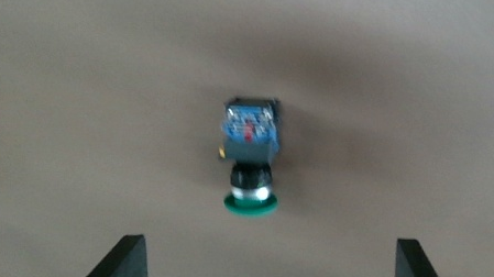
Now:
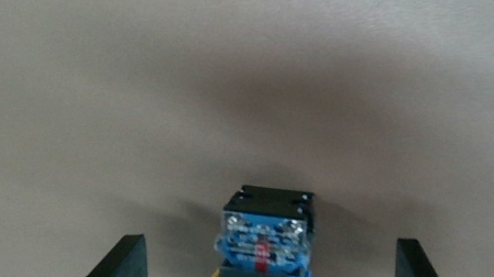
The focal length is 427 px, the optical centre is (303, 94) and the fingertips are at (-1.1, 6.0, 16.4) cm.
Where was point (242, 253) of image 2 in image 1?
[237, 132]
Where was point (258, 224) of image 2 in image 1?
[245, 114]
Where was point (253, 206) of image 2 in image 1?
[242, 103]
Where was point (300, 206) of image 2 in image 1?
[270, 104]
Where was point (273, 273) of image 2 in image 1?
[255, 142]
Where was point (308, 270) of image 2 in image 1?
[275, 140]
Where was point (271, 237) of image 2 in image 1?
[253, 121]
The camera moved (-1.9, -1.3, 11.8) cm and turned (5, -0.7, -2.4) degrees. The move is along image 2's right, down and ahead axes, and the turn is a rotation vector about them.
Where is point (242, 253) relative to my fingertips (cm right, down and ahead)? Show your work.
In image 1: (237, 132)
Lens distortion: small
Corrected for the turn = (237, 132) rotated by (-5, 0.7, 2.4) degrees = (239, 167)
Parallax in y = 167 - 253 = -86 px
Pixels from centre = 167 - 94 = 73 px
Depth = (focal length · move down - pixels from centre · move ahead) / parallax = (427 · (-1.3) - 73 · 11.8) / (-86) = (-555.1 - 861.4) / (-86) = -1416.5 / (-86) = 16.5 cm
Right of the camera = (x - centre x) · depth / focal length = (242 - 303) · 16.5 / 427 = -2.4 cm
Down from the camera = (y - centre y) · depth / focal length = (253 - 94) · 16.5 / 427 = 6.1 cm
From the fingertips = (right, down, depth) - fingertips = (-2.4, 6.1, 16.5) - (-1.1, 6.0, 16.4) = (-1.3, 0.1, 0.1) cm
If I closed now, would that point be between the fingertips? yes
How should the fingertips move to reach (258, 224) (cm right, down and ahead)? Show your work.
In image 1: (245, 114)
Lens distortion: small
Corrected for the turn = (245, 114) rotated by (-5, 0.7, 2.4) degrees = (248, 149)
Parallax in y = 149 - 224 = -75 px
Pixels from centre = 149 - 94 = 55 px
Depth = (focal length · move down - pixels from centre · move ahead) / parallax = (427 · (-1.3) - 55 · 11.8) / (-75) = (-555.1 - 649) / (-75) = -1204.1 / (-75) = 16.1 cm
Right of the camera = (x - centre x) · depth / focal length = (258 - 303) · 16.1 / 427 = -1.7 cm
Down from the camera = (y - centre y) · depth / focal length = (224 - 94) · 16.1 / 427 = 4.9 cm
From the fingertips = (right, down, depth) - fingertips = (-1.7, 4.9, 16.1) - (-1.1, 6.0, 16.4) = (-0.6, -1.1, -0.3) cm
If I closed now, would that point be between the fingertips? maybe
